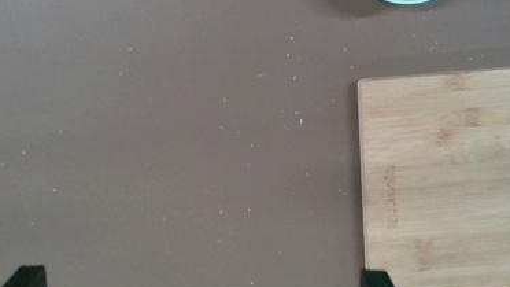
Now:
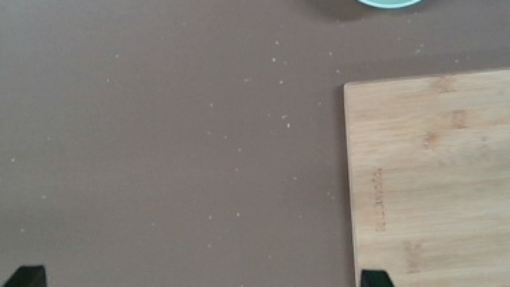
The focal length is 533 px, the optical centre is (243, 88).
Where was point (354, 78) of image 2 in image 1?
[368, 75]
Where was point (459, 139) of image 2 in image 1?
[473, 137]
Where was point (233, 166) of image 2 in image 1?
[245, 162]
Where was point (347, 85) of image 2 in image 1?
[361, 82]
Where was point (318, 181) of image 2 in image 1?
[330, 178]
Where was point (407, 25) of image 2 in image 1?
[422, 22]
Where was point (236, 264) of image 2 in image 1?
[246, 259]
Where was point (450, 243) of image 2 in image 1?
[461, 241]
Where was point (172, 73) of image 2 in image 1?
[185, 67]
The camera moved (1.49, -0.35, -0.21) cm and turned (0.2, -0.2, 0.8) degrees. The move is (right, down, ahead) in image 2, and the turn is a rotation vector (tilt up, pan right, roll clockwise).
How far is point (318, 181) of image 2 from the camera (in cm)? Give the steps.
Same point in image 1: (330, 178)
Lens distortion: small
With the camera's turn undone = (330, 178) rotated by (-0.2, 0.2, -0.8) degrees = (333, 179)
Parallax in x = 333 - 318 = 15 px
Pixels from centre = 333 - 243 = 90 px
Depth = (focal length * move right - pixels from centre * move ahead) / parallax = (533 * 1.49 - 90 * (-0.21)) / 15 = (794.17 - (-18.9)) / 15 = 813.07 / 15 = 54.2 cm
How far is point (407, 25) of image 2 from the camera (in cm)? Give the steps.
Same point in image 1: (422, 22)
Lens distortion: small
With the camera's turn undone = (422, 22) rotated by (-0.2, 0.2, -0.8) degrees = (423, 21)
Parallax in x = 423 - 407 = 16 px
Pixels from centre = 423 - 243 = 180 px
Depth = (focal length * move right - pixels from centre * move ahead) / parallax = (533 * 1.49 - 180 * (-0.21)) / 16 = (794.17 - (-37.8)) / 16 = 831.97 / 16 = 52.0 cm
